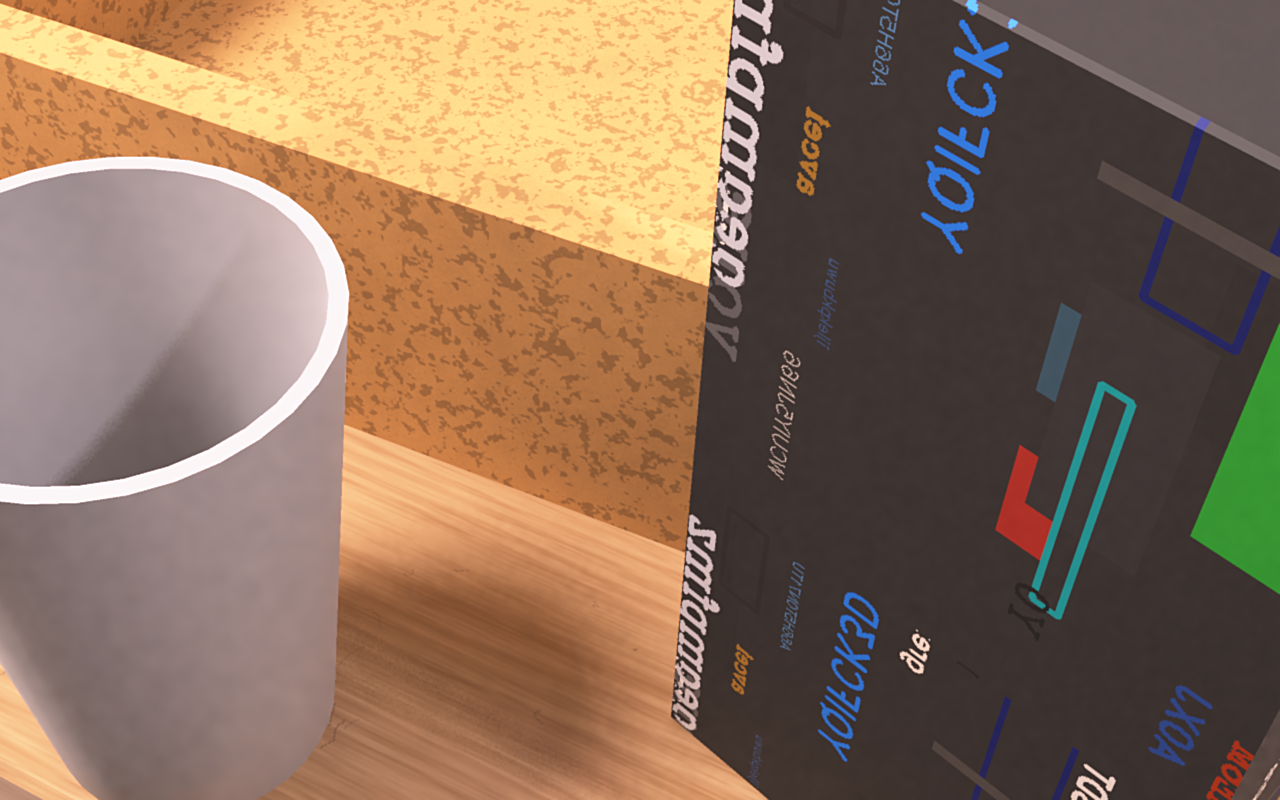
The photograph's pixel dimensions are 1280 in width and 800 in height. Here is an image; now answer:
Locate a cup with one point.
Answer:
(203, 552)

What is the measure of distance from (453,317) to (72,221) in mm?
81

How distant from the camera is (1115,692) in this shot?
229 millimetres

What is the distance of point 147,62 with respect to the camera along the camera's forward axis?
13.55 inches

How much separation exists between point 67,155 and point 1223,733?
25.7cm

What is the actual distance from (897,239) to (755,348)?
0.039m

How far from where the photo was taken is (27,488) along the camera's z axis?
0.759 feet

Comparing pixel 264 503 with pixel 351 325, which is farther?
pixel 351 325

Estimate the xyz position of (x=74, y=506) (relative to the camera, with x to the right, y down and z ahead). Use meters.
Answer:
(-0.076, 0.014, 0.231)

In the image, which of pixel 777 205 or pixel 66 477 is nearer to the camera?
pixel 777 205

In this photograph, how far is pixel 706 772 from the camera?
0.321 meters

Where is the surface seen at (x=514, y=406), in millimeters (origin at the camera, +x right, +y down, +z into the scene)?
(-26, 1, 350)

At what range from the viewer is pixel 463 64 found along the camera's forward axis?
470 mm

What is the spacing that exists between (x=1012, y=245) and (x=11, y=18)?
239 mm

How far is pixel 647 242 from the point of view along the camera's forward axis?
311mm

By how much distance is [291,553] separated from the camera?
267mm

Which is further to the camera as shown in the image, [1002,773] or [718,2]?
[718,2]

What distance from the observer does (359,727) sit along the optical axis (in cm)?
32.5
